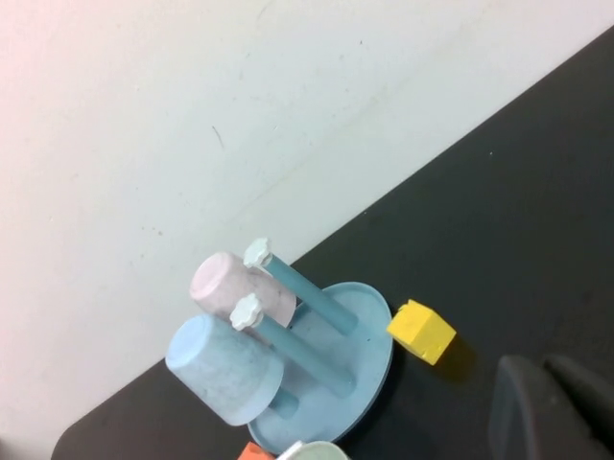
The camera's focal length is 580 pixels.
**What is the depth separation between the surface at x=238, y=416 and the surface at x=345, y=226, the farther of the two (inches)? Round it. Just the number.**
6

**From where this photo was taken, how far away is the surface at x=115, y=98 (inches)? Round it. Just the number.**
19

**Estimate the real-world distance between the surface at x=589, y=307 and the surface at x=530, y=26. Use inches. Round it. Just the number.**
10

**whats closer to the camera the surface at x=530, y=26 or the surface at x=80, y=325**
surface at x=530, y=26

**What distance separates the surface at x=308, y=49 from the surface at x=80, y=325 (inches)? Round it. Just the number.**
15

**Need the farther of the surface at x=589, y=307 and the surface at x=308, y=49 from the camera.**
surface at x=308, y=49

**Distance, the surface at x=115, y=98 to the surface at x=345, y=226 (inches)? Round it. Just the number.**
10

